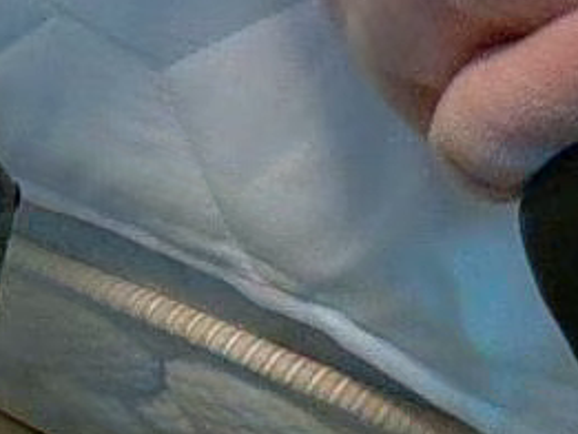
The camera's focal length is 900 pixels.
The range from the camera to the spot at <253, 350> is 25 cm.
Of the spot at <49, 331> and the spot at <156, 96>, the one nearer the lens is the spot at <156, 96>.
The depth of the spot at <94, 49> is 22 cm.
The Euclidean distance from the spot at <156, 96> to the spot at <49, 331> measures 12 cm.
